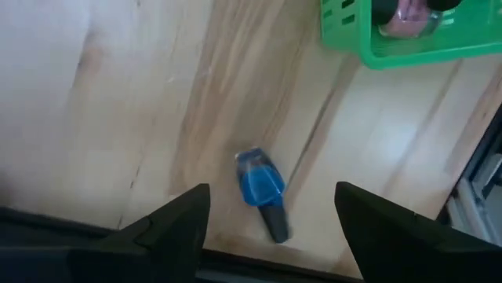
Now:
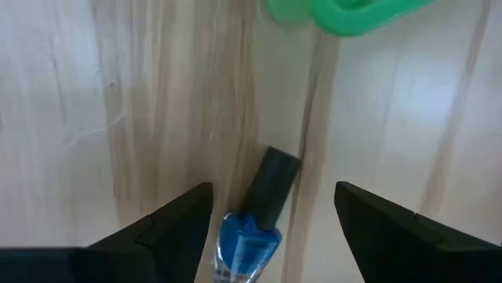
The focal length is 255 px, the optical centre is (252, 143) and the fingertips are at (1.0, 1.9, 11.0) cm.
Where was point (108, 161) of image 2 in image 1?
[187, 100]
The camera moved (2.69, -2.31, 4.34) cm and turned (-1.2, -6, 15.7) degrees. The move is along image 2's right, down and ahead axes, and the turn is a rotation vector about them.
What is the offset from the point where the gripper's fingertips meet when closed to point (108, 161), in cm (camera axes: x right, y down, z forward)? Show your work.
Match in image 1: (187, 100)
Lens distortion: small
With the camera's turn undone = (187, 100) rotated by (1.2, 6, -15.7) degrees = (205, 111)
Shift in x = 205 - 108 = 97 px
Pixels from centre = 205 - 252 = -47 px
Depth = (focal length * move right - pixels from centre * move ahead) / shift = (255 * 2.69 - (-47) * 4.34) / 97 = (685.95 - (-203.98)) / 97 = 889.93 / 97 = 9.2 cm
Right of the camera = (x - centre x) * depth / focal length = (108 - 252) * 9.2 / 255 = -5.2 cm
Down from the camera = (y - centre y) * depth / focal length = (161 - 143) * 9.2 / 255 = 0.6 cm
From the fingertips = (right, down, depth) - fingertips = (-5.2, 0.6, 9.2) - (1.0, 1.9, 11.0) = (-6.2, -1.3, -1.8) cm
Between the fingers? no
